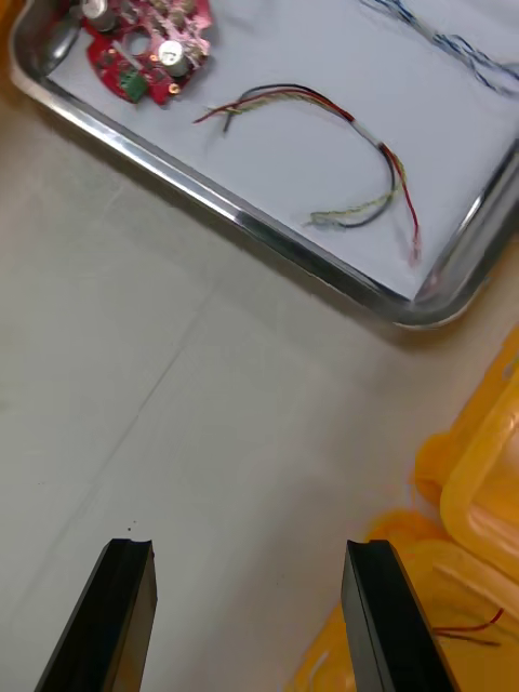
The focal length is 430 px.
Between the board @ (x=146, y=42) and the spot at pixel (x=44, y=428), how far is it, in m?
0.279

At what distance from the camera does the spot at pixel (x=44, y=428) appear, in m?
0.293

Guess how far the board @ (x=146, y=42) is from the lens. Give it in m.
0.295

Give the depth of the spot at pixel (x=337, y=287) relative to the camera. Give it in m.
0.272

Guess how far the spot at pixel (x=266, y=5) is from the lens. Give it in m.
0.293

